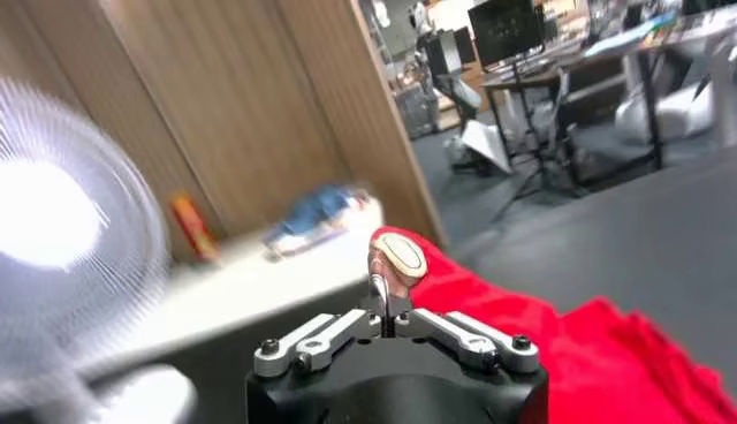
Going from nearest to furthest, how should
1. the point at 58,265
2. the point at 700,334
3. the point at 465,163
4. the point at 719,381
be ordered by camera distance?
the point at 719,381 → the point at 700,334 → the point at 58,265 → the point at 465,163

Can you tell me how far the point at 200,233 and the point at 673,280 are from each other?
45.68 inches

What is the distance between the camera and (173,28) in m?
1.164

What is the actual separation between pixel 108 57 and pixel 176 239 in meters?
0.609

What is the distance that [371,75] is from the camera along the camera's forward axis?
90.8cm

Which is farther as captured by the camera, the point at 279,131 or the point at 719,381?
the point at 279,131

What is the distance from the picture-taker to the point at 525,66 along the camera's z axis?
9.096 ft

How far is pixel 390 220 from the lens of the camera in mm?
1222

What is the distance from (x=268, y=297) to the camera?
711mm

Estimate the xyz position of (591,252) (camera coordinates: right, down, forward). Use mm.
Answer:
(266, 47, 449)

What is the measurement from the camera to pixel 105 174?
47.8 cm

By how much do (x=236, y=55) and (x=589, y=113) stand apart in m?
3.467

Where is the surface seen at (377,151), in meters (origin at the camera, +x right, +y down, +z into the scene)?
(0.024, -0.180, 1.101)

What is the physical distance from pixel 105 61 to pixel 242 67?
40.2 cm

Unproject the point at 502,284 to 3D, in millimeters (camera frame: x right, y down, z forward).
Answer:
(164, 86, 463)

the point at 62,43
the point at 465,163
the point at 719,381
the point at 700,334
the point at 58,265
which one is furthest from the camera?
the point at 465,163

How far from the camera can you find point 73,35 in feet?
3.664

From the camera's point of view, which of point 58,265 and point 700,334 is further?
point 58,265

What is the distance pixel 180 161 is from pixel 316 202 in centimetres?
61.9

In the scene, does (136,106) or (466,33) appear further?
(466,33)

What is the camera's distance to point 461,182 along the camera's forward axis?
134.09 inches

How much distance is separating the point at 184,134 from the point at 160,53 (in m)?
0.252

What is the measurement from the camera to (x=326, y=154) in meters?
1.385
